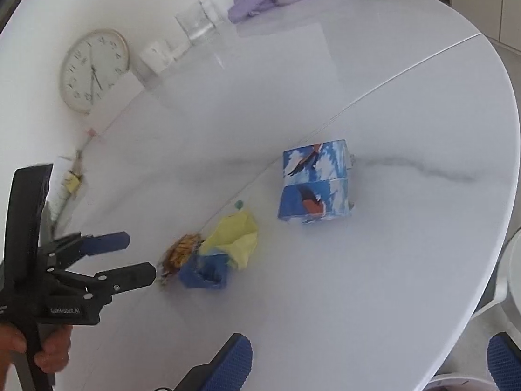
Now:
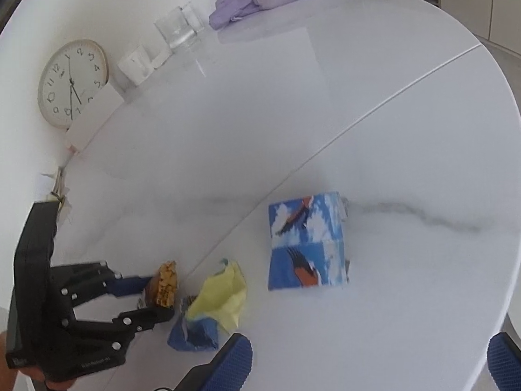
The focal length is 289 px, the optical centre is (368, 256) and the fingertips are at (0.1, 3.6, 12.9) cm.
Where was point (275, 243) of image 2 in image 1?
[286, 182]
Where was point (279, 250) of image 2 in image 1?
[290, 187]
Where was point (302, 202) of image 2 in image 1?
[313, 148]
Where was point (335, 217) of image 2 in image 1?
[341, 160]
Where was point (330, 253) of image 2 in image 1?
[335, 188]
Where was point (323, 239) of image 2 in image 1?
[330, 177]
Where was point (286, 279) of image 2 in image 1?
[295, 209]
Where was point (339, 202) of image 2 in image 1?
[345, 148]
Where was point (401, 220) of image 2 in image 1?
[402, 171]
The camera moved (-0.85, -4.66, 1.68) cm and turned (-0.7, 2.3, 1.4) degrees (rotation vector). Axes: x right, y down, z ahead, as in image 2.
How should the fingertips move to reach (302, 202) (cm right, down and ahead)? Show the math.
In image 1: (313, 148)
Lens distortion: too large to triangulate
Estimated depth: about 18.0 cm
Right of the camera: about -4.2 cm
Down from the camera: about -3.5 cm
From the fingertips = (right, down, depth) - fingertips = (-4.2, -3.5, 18.0) - (0.1, 3.6, 12.9) = (-4.3, -7.1, 5.1) cm
Would closing now pinch that exact spot? no
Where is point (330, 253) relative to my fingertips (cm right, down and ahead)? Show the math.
In image 1: (335, 188)
Lens distortion: small
Corrected for the turn = (335, 188) rotated by (0.7, -2.3, -1.4) degrees = (321, 185)
Disparity in y = 185 - 253 = -68 px
Pixels from centre = 185 - 256 = -71 px
Depth = (focal length * move down - pixels from centre * move ahead) / disparity = (289 * (-4.66) - (-71) * 1.68) / (-68) = (-1346.74 - (-119.28)) / (-68) = -1227.46 / (-68) = 18.1 cm
Right of the camera = (x - centre x) * depth / focal length = (330 - 368) * 18.1 / 289 = -2.4 cm
Down from the camera = (y - centre y) * depth / focal length = (253 - 256) * 18.1 / 289 = -0.2 cm
From the fingertips = (right, down, depth) - fingertips = (-2.4, -0.2, 18.1) - (0.1, 3.6, 12.9) = (-2.5, -3.8, 5.2) cm
Would closing now pinch that exact spot? no
